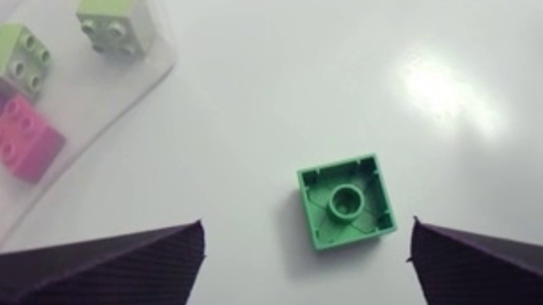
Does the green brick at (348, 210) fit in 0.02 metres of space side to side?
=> no
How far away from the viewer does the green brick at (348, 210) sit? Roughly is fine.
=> 6 inches
